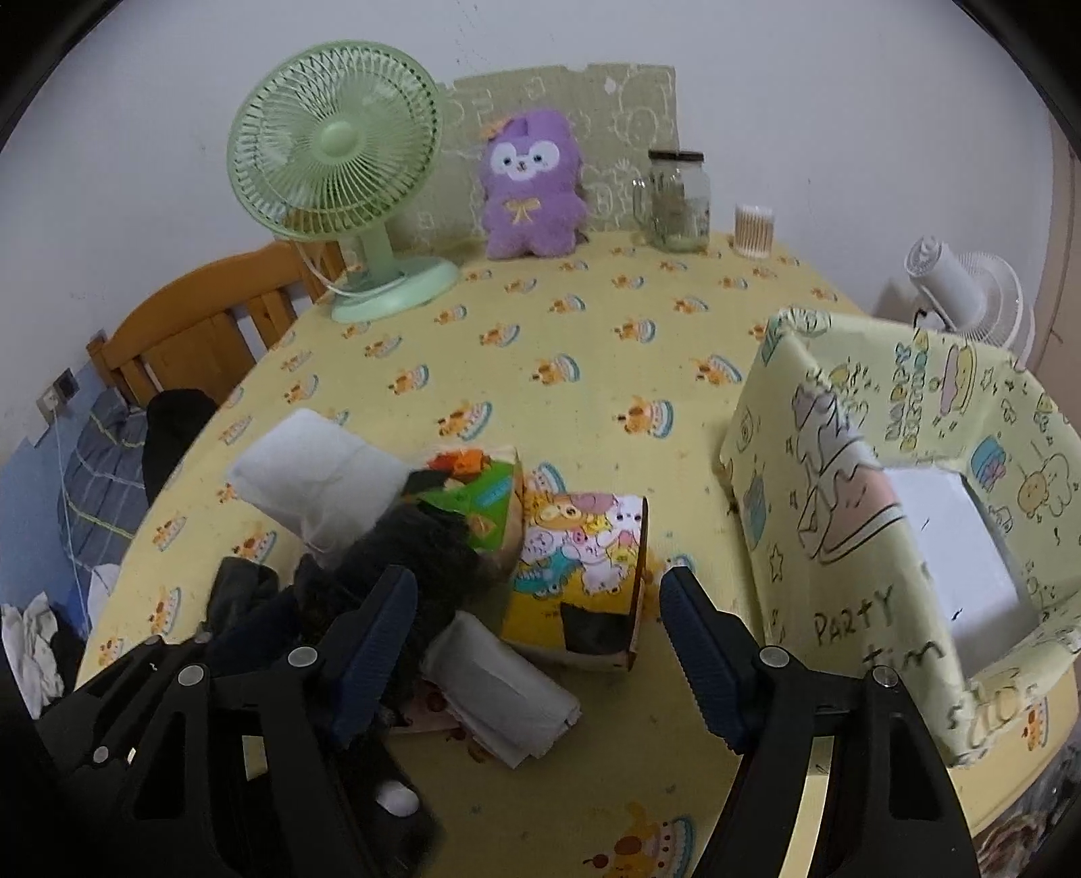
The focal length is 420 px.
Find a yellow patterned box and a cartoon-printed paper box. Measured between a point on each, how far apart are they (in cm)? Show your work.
Yellow patterned box: pixel (575, 596), depth ≈ 14.6 cm
Cartoon-printed paper box: pixel (819, 434), depth ≈ 9.9 cm
Offset in the image plane ≈ 8.7 cm
Depth offset = 14.6 − 9.9 = 4.7 cm
Total distance = √(offset in the image plane² + depth offset²) = √(8.7² + 4.7²) = 9.9 cm
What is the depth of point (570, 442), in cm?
24.0
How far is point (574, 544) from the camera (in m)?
0.16
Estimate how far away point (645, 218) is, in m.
0.46
